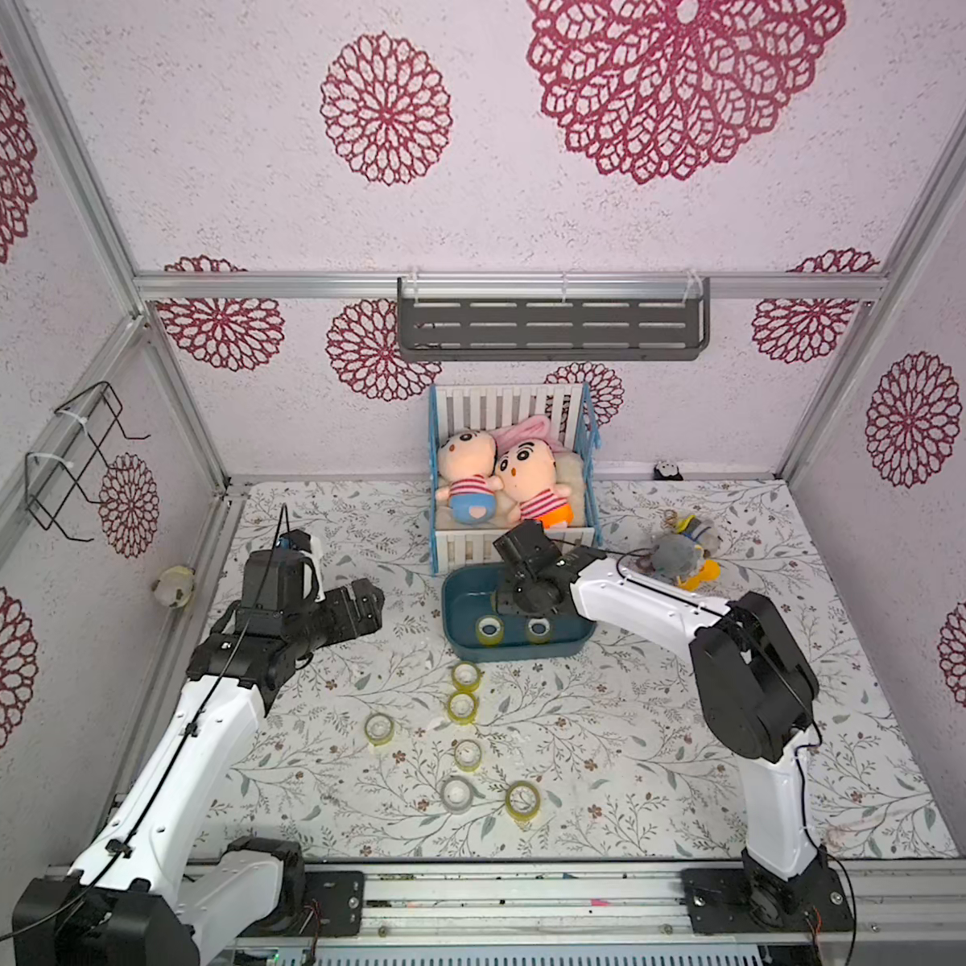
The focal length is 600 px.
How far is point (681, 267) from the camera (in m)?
0.95
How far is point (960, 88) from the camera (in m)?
0.77
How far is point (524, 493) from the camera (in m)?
1.06
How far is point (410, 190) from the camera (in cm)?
86.0
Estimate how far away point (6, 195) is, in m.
0.71
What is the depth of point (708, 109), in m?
0.79
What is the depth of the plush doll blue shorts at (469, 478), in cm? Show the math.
Edges: (465, 526), (473, 431)
Real size ≈ 17.6 cm
Size in the image = √((473 − 465)² + (526 − 431)²) = 95 px
Distance = focal length × real size / size in the image = 600 × 17.6 / 95 = 111.2 cm
